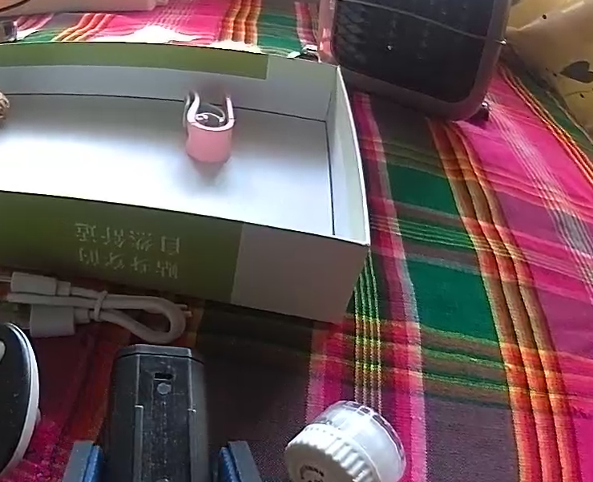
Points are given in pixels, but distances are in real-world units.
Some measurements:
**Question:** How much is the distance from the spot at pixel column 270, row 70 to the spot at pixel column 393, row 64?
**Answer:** Best guess: 9.0 centimeters.

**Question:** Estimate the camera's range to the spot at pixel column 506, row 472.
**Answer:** It's 13.6 centimeters away.

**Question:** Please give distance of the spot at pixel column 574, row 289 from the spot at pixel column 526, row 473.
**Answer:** About 11.2 centimeters.

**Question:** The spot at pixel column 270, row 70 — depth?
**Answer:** That's 25.2 centimeters.

